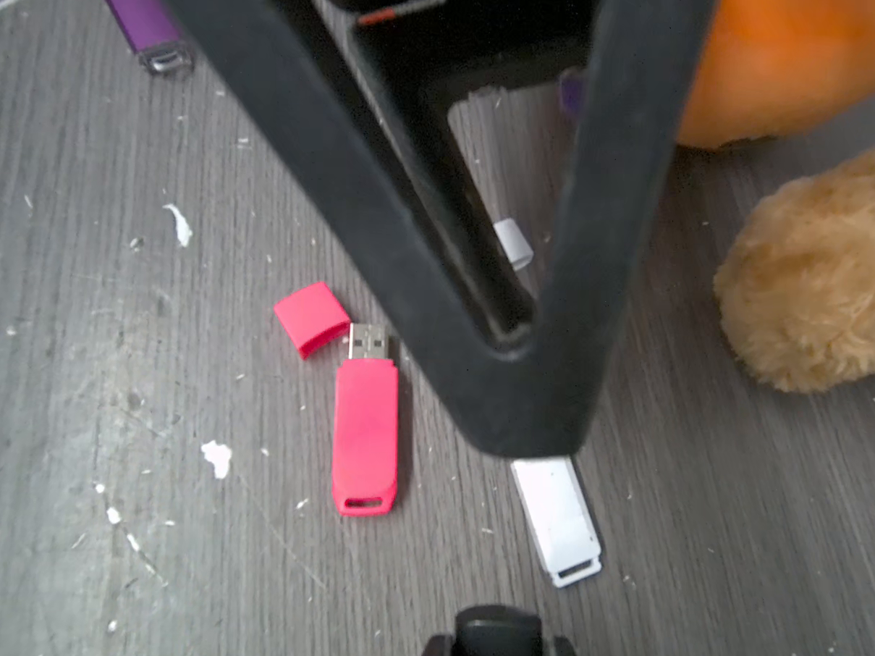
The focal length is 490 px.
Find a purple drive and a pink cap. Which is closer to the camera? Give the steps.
Purple drive: pixel (157, 43), depth ≈ 17.5 cm
Pink cap: pixel (311, 314), depth ≈ 15.3 cm
Depths: 15.3 < 17.5
Closer to the camera: pink cap
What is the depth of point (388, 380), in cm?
14.9
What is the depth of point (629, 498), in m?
0.161
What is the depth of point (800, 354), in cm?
13.1
